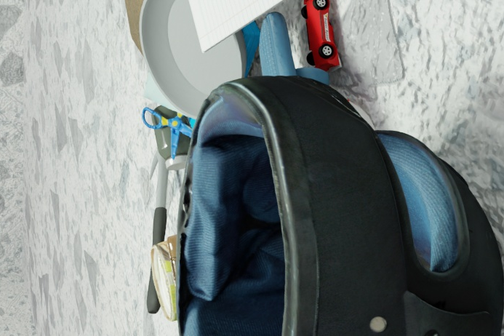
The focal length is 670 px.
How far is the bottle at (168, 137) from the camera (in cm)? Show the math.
Endpoints: (167, 107), (168, 170)
Actual size ~ 10.7 cm
Apparent size = sqrt((168 - 167)**2 + (170 - 107)**2) = 63 px
Depth = focal length * actual size / apparent size = 670 * 10.7 / 63 = 113.8 cm
